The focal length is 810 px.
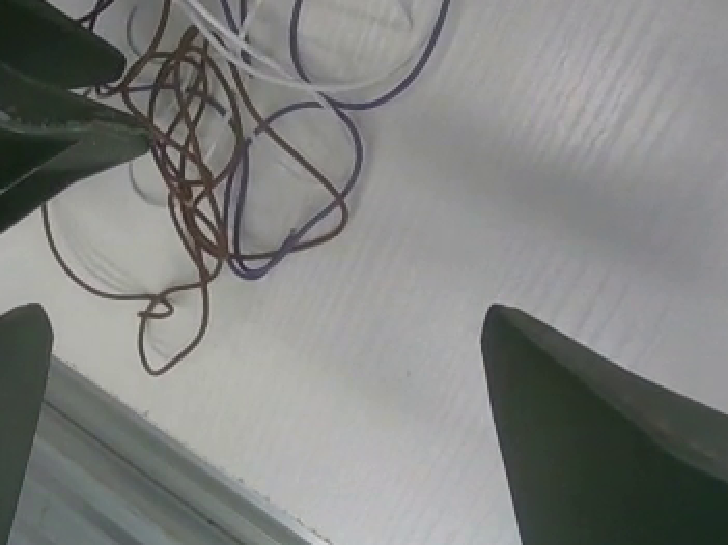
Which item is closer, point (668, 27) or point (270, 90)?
point (668, 27)

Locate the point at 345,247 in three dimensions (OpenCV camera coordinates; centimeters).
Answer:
(-0.6, -0.9, 26.4)

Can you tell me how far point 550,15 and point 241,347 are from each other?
0.147 metres

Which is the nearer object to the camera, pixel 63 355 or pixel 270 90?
pixel 270 90

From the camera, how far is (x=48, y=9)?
0.223 metres

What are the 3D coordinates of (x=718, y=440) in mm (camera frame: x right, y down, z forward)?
(38, 18, 92)

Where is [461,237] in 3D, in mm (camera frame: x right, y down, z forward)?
(29, -11, 250)

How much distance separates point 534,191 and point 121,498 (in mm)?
200

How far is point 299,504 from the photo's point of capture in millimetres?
290

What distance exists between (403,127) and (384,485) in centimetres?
11.8

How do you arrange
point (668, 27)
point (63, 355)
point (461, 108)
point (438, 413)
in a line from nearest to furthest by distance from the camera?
point (668, 27) → point (461, 108) → point (438, 413) → point (63, 355)

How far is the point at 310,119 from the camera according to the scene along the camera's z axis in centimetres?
25.9

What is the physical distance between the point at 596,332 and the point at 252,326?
112 mm

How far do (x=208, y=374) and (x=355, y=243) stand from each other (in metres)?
0.077

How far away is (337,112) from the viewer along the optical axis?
0.254 m

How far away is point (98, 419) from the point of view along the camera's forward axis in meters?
0.317

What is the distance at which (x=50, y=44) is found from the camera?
0.750 ft

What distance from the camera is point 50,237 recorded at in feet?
1.007

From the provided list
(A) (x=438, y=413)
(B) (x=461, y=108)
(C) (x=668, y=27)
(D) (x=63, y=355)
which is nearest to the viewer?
(C) (x=668, y=27)

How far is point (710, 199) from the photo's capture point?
224 mm

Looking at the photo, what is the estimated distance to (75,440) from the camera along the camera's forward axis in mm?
325

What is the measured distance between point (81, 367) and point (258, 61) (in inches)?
5.57
